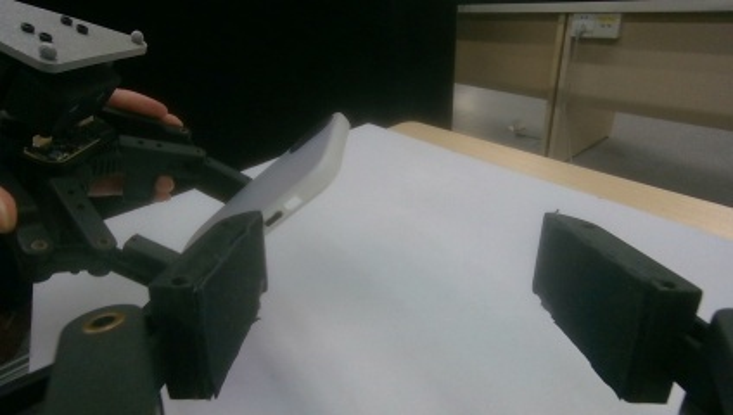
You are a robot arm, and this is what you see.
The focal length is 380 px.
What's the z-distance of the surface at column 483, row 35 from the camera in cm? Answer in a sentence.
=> The camera depth at the surface at column 483, row 35 is 170.9 cm.
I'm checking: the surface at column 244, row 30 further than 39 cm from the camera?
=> yes
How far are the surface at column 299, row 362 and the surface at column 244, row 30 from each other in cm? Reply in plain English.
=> Straight-line distance, the surface at column 299, row 362 to the surface at column 244, row 30: 92.1 cm.
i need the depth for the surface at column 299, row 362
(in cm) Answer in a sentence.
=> The distance between the camera and the surface at column 299, row 362 comes out to 26.3 cm.
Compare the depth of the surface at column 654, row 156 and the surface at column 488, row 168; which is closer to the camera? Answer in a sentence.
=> Looking at the surface at column 654, row 156 and the surface at column 488, row 168, the camera sits closer to the surface at column 488, row 168.
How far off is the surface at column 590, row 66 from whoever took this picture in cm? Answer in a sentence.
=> From the viewpoint of this photo, the surface at column 590, row 66 is 143.9 cm away.
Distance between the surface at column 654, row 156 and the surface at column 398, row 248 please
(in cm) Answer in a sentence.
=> The distance of the surface at column 654, row 156 from the surface at column 398, row 248 is about 194.0 cm.
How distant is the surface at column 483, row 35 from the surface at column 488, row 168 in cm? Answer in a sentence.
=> The segment joining the surface at column 488, row 168 and the surface at column 483, row 35 has a length of 148.8 cm.
